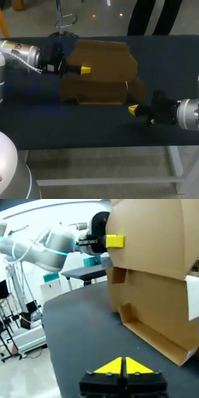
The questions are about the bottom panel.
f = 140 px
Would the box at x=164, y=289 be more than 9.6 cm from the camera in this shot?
yes
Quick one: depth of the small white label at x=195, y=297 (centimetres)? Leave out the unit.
12.9
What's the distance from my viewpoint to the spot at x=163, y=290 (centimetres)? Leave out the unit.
21.8
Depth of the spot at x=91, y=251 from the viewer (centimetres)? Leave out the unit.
35.3
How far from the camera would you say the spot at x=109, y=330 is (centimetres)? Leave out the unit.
32.8
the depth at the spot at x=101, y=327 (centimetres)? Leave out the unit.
34.7
